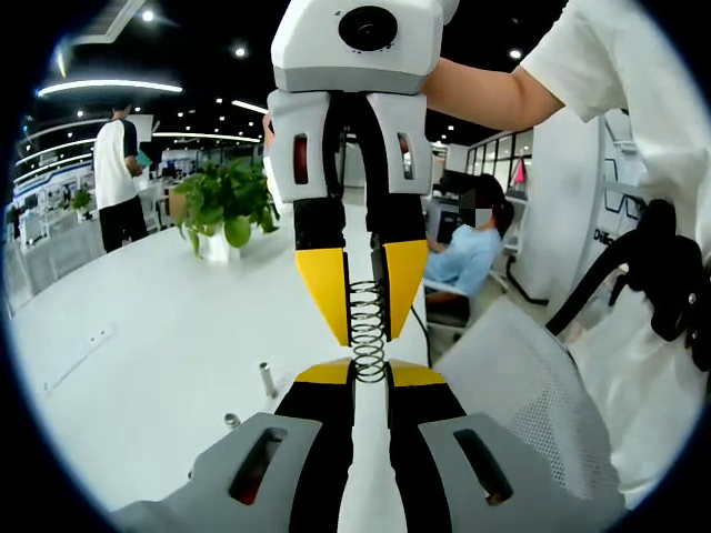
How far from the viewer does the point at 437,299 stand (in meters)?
1.001

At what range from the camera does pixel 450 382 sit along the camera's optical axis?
0.904 ft

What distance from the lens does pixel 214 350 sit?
0.301m

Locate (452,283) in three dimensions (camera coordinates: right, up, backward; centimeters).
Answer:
(40.9, -11.2, -103.1)

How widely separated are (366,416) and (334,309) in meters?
0.225

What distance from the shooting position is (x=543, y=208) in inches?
70.94

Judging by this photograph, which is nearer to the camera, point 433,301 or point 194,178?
point 194,178

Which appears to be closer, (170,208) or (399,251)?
(399,251)

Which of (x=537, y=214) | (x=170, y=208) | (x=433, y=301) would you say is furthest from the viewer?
(x=170, y=208)

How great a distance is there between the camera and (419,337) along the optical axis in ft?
1.327

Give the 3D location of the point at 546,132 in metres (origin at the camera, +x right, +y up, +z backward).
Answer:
(1.924, 1.343, -1.646)

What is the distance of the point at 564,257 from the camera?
150.4 cm

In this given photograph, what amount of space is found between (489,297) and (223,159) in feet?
21.471

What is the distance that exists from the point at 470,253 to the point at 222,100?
5.644 metres

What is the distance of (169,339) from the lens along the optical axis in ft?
0.946

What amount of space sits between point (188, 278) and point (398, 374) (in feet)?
2.046

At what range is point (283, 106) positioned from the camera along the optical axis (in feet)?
0.291

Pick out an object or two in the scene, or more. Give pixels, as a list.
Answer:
- spring (367,327)
